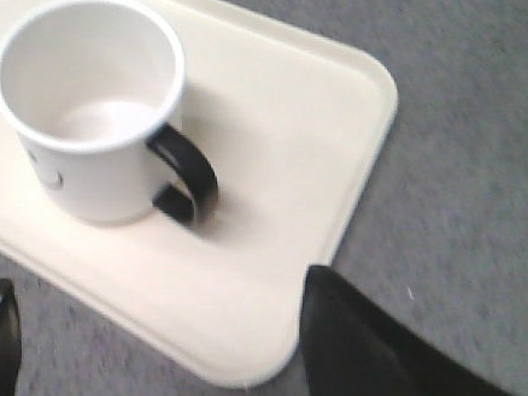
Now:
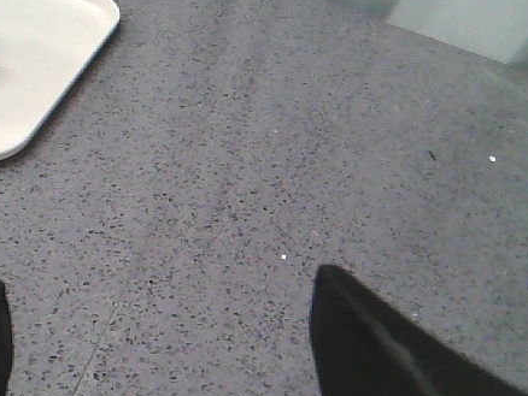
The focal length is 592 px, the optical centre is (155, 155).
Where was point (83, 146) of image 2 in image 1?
hidden
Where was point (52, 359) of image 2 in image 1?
out of view
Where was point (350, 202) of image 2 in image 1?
out of view
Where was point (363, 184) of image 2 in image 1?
out of view
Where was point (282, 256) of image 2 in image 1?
out of view
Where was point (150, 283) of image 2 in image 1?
out of view
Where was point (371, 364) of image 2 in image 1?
on the gripper
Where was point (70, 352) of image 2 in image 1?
out of view
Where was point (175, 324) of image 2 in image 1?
out of view
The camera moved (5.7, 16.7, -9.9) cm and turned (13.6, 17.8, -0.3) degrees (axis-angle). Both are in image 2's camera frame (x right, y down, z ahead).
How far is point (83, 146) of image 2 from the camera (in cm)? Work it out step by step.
Same point in image 1: hidden, so can't triangulate
Depth by eye: about 38.4 cm
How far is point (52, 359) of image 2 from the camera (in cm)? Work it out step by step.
Same point in image 1: out of view, so can't triangulate
Depth by eye: about 28.0 cm
